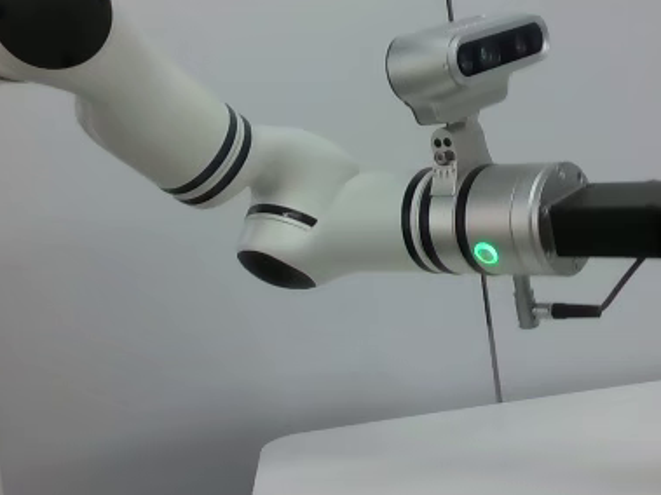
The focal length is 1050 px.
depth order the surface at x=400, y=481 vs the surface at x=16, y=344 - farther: The surface at x=16, y=344.
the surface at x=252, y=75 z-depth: 82.0cm.
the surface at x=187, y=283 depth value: 83.2cm.
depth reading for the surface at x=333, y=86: 82.2cm.
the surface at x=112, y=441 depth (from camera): 84.4cm.
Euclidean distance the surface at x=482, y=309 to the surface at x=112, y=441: 30.6cm.
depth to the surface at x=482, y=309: 84.3cm.
